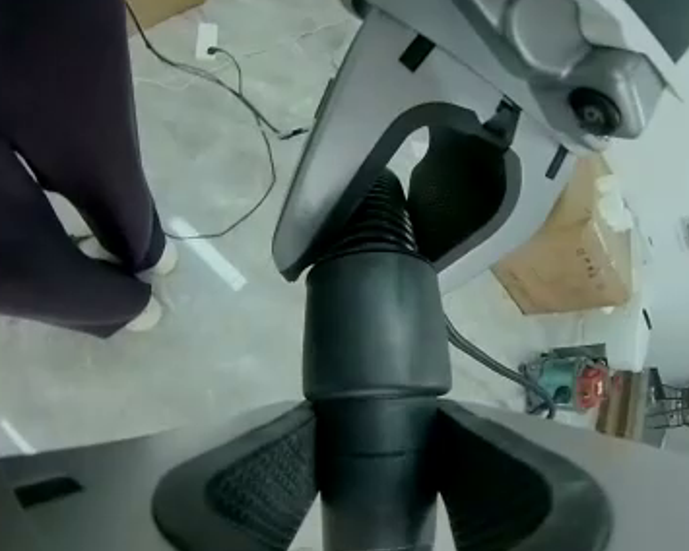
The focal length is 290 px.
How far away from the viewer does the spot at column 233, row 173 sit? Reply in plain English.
The range from the camera to the spot at column 233, row 173 is 104.4 cm.
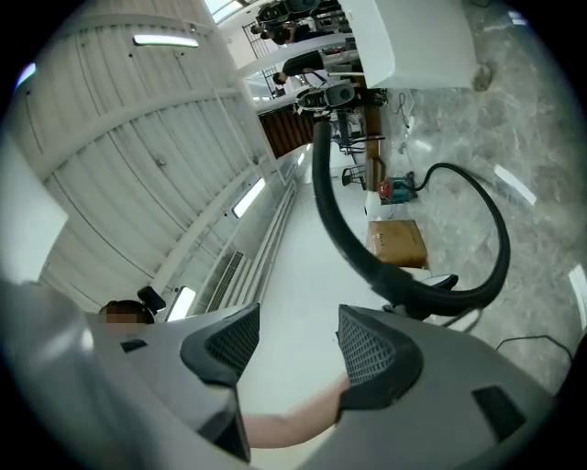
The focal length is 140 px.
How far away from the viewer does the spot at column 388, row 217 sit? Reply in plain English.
The range from the camera to the spot at column 388, row 217 is 262.3 cm.
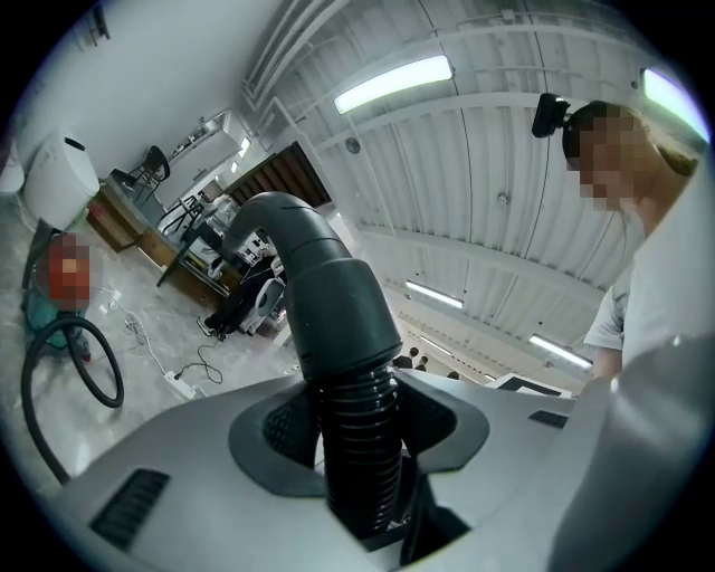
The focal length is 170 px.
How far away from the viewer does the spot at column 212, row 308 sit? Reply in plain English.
The range from the camera to the spot at column 212, row 308 is 197.1 cm.
